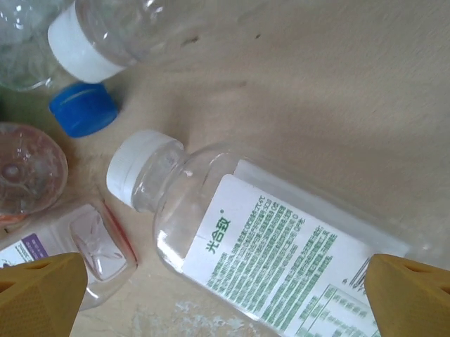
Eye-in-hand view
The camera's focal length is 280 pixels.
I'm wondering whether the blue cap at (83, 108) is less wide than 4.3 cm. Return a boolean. True
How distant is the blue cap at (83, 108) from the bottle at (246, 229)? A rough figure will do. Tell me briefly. Looks like 10 cm.
